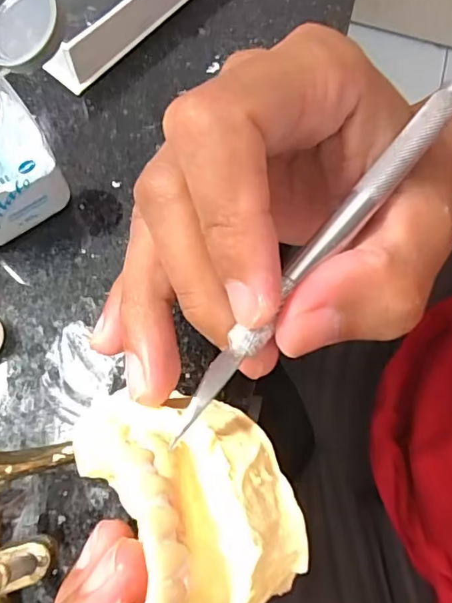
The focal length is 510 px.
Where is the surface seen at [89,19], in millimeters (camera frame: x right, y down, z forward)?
(-59, -121, 202)

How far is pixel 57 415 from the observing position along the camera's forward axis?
18.4 centimetres

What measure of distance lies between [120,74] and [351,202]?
0.488 feet

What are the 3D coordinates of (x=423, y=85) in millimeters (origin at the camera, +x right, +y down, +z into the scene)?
(487, -548, 1244)

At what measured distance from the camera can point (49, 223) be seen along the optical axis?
0.20 meters

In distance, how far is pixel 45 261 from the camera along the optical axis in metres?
0.20

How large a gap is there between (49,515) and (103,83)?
0.18 metres

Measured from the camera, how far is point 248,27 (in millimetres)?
233

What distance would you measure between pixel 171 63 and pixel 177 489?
7.50 inches

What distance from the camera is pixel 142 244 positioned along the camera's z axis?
0.13m

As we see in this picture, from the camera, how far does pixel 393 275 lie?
11.5 centimetres

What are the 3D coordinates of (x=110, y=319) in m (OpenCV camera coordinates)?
(-0.032, 0.004, 0.137)

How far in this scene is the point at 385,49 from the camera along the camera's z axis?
119.1cm

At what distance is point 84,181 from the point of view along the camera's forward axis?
20.8 cm

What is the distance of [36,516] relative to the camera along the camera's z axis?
0.17 metres

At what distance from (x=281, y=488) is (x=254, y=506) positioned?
11 mm
